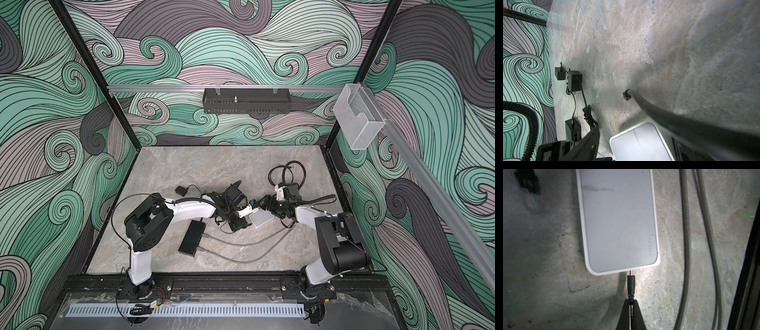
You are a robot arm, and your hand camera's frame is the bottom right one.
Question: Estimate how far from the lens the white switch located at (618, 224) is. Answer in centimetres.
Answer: around 8.8 cm

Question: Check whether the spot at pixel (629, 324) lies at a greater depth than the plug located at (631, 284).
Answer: no

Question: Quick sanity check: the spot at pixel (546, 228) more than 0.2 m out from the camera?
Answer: no

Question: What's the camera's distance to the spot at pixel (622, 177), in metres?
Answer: around 0.090 m

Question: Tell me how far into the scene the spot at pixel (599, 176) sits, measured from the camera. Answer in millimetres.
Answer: around 83 mm

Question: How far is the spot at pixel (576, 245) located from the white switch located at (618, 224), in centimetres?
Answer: around 4.7 cm

